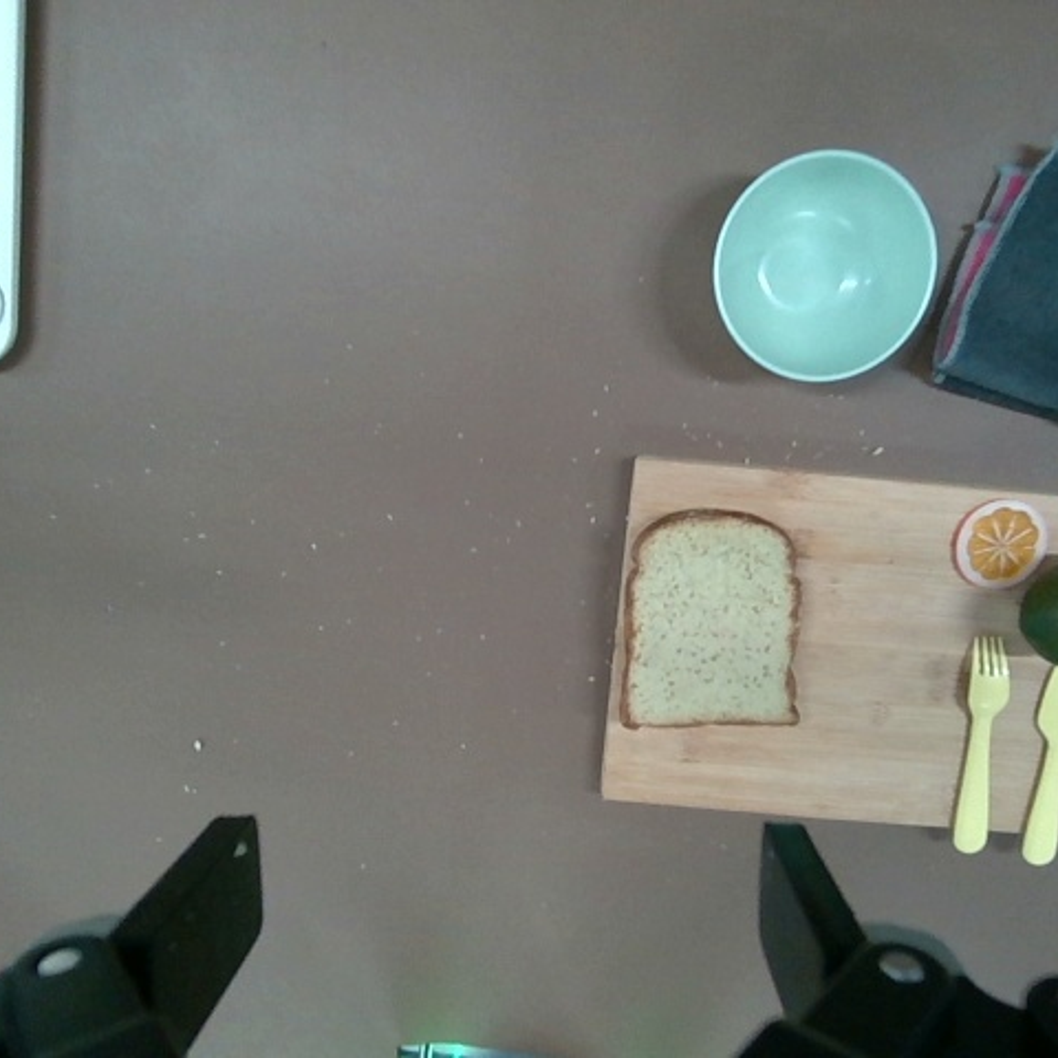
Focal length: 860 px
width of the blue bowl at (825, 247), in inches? 4.6 in
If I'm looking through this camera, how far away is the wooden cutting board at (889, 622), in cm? 55.0 cm
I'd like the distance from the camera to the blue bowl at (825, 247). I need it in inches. 19.4 in
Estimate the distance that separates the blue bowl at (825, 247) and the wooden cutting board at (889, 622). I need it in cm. 23.8 cm
